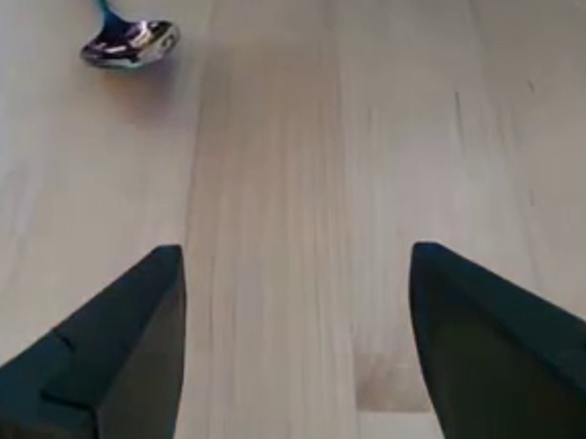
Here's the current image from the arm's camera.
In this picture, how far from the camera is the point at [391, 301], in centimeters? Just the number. 17.6
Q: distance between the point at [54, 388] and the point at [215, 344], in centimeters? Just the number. 11.2
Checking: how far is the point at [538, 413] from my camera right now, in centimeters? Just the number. 7.4
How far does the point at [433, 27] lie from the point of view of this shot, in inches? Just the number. 9.3
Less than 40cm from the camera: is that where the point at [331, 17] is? Yes
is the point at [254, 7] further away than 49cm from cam No
